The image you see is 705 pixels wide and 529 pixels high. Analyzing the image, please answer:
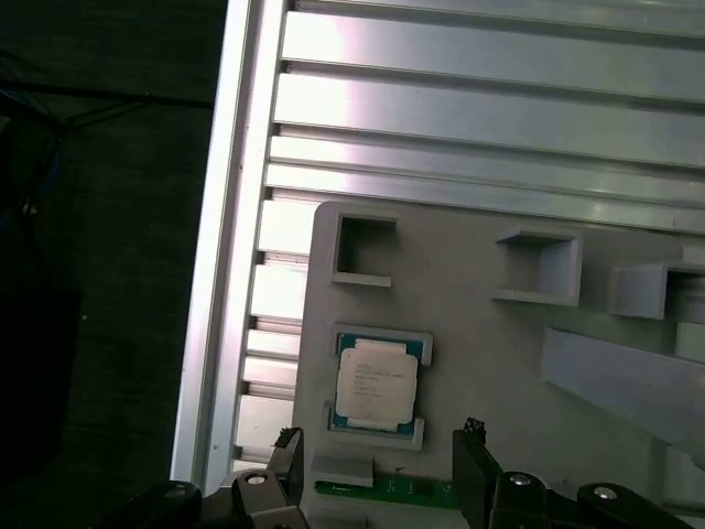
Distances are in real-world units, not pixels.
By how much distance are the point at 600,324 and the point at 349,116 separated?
0.637ft

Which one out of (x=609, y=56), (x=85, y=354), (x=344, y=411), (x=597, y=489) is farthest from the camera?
(x=85, y=354)

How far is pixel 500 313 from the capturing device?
0.836 feet

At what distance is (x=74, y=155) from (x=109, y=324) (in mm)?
452

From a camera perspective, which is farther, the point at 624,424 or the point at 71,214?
the point at 71,214

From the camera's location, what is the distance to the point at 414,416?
0.246 m

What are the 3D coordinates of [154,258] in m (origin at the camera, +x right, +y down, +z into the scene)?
(-0.502, -0.031, 1.112)

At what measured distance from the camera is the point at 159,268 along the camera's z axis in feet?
3.644

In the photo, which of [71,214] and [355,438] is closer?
[355,438]

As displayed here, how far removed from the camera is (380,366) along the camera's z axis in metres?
0.241

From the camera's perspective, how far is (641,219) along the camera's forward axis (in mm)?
260

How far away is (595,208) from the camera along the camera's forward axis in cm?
26.1

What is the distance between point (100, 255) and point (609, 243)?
1179 millimetres

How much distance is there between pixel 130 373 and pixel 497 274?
3.610 feet

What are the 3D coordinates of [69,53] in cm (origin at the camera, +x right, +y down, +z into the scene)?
(-74.7, -57.7, 114.6)

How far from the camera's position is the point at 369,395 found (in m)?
0.240

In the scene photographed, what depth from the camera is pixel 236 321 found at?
26.6 cm

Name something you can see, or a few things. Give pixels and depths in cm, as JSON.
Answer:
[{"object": "slatted aluminium table", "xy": [485, 99], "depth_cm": 26.4}, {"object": "cpu", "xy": [377, 381], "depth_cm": 24.1}]
